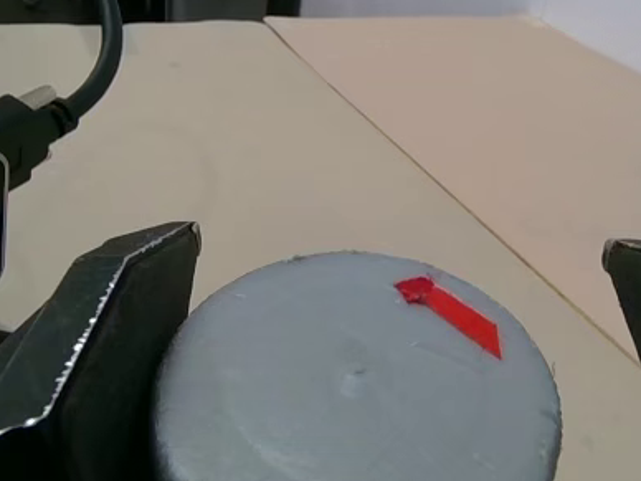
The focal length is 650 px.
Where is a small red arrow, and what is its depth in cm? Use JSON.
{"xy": [423, 291], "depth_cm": 8.0}
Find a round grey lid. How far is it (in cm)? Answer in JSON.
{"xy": [321, 395], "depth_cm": 6.7}
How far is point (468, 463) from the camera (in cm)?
6.4
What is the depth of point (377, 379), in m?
0.069
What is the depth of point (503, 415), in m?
0.073
